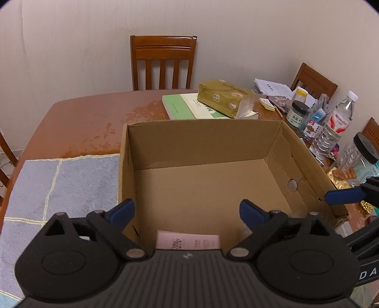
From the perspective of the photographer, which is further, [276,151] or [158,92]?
[158,92]

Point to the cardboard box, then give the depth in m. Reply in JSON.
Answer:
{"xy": [201, 132], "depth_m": 0.278}

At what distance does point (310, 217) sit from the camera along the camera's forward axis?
0.080m

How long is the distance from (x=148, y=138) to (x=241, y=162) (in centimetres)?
19.6

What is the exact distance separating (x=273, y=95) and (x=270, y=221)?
40.99 inches

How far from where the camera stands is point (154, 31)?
2.633 ft

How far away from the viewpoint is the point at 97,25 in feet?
2.225

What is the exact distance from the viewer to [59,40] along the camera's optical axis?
65.2cm

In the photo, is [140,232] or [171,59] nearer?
[140,232]

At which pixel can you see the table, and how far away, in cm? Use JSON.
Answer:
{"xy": [83, 123], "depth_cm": 39.7}

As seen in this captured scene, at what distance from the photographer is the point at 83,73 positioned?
866 millimetres

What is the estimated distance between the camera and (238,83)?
3.806 feet

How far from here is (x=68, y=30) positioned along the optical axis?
24.97 inches

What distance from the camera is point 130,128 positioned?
243 millimetres

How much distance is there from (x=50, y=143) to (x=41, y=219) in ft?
0.687

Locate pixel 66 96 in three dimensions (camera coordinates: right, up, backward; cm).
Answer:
(-82.1, 42.7, -93.0)

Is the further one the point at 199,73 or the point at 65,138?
the point at 199,73

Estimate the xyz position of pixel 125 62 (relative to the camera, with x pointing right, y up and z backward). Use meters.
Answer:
(-0.379, 0.586, -0.900)

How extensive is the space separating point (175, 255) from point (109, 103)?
51.6 centimetres
